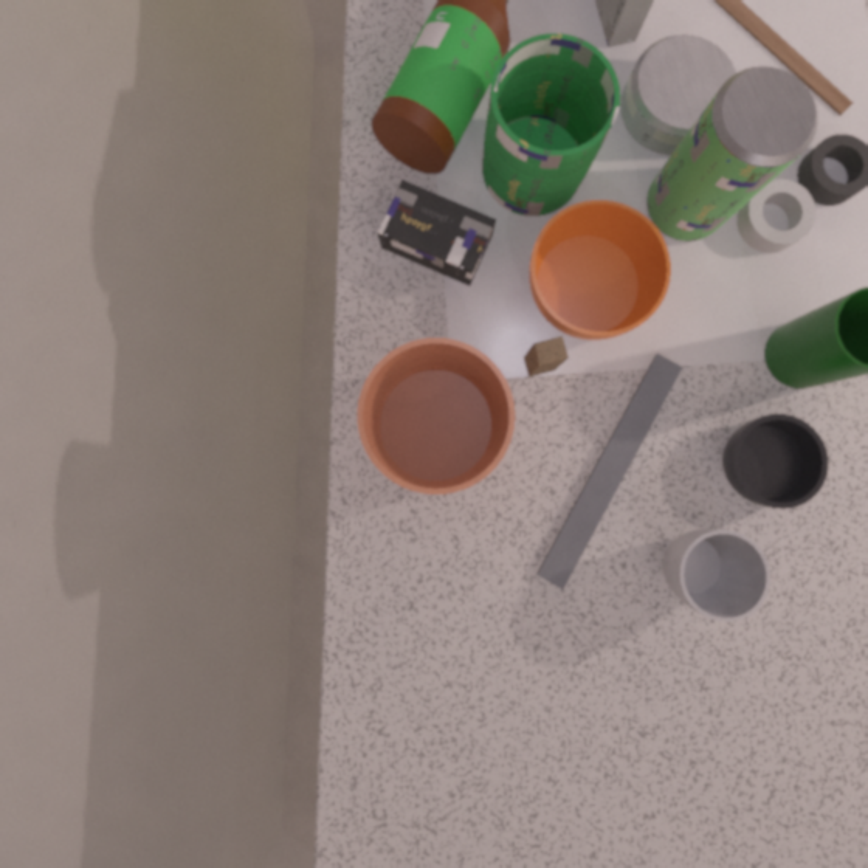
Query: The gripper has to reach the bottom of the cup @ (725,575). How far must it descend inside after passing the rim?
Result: 5.0 cm
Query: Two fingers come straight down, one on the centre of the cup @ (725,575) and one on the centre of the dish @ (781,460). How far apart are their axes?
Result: 10.0 cm
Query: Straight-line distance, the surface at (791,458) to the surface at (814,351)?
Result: 9.3 cm
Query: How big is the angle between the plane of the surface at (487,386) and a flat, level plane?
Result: 84 degrees
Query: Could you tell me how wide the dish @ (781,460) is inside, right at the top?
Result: 6.3 cm
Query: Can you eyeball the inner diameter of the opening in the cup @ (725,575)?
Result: 5.7 cm
